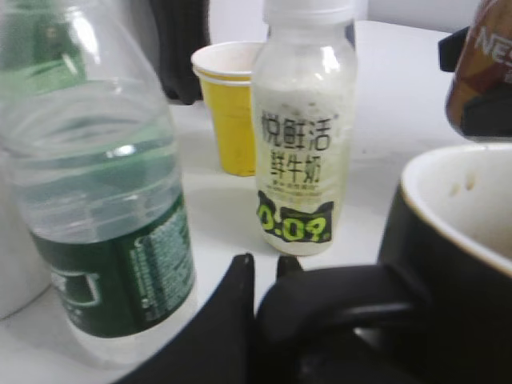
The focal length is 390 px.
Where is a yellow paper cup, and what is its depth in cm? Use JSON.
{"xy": [234, 126], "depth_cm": 27.1}
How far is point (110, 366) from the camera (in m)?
0.171
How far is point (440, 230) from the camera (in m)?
0.070
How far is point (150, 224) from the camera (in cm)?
13.8
